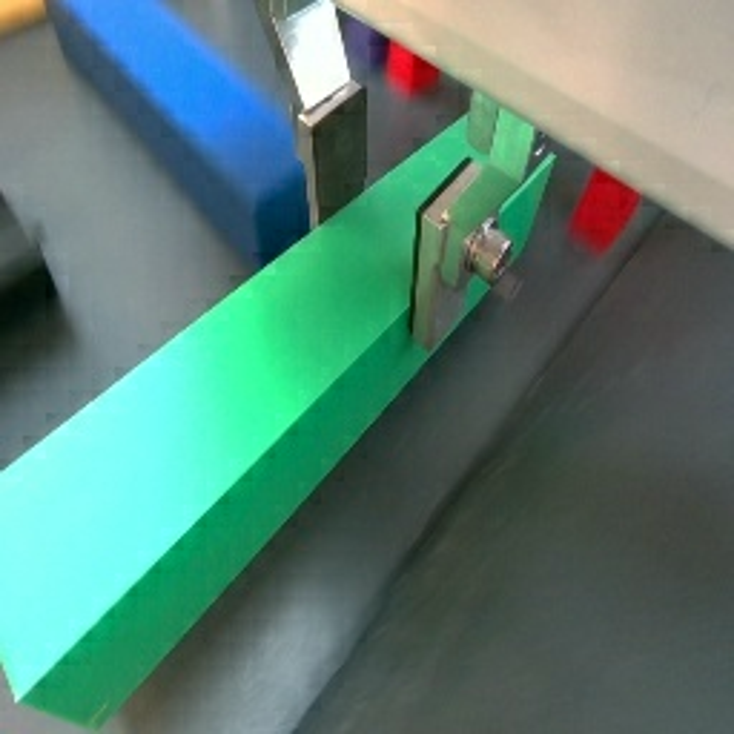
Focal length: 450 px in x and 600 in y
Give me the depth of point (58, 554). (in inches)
~3.7 in.
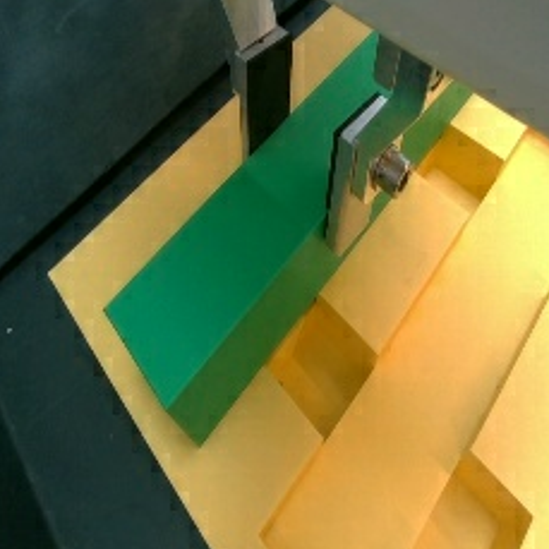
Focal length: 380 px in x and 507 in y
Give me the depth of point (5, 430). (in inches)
~8.0 in.
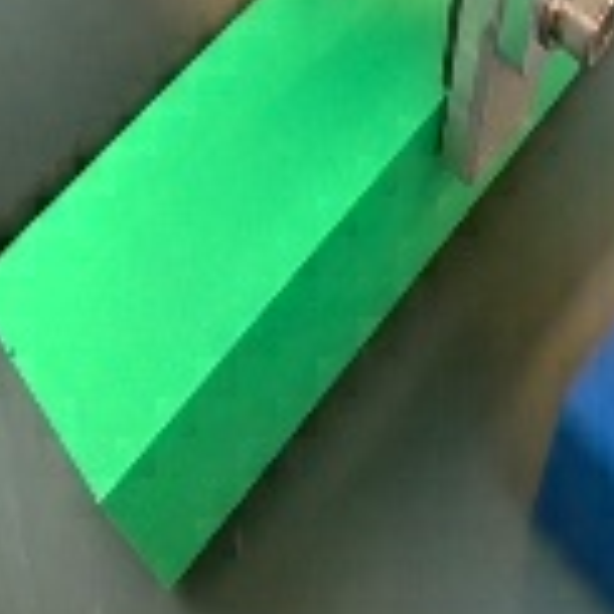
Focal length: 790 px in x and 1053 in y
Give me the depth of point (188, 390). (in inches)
~5.0 in.
